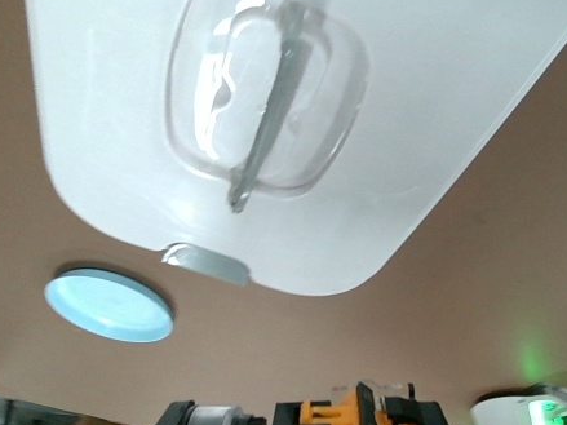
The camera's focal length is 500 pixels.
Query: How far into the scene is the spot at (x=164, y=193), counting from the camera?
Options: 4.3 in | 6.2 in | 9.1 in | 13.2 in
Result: 13.2 in
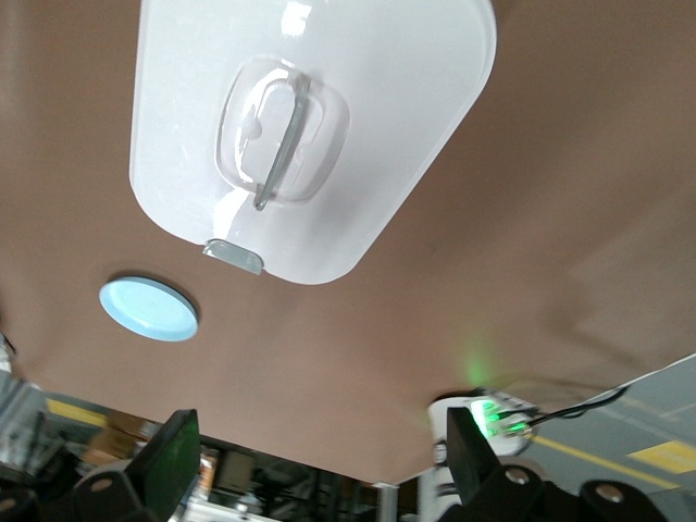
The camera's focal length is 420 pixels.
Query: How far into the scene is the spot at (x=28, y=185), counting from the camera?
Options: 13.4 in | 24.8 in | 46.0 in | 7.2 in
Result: 24.8 in
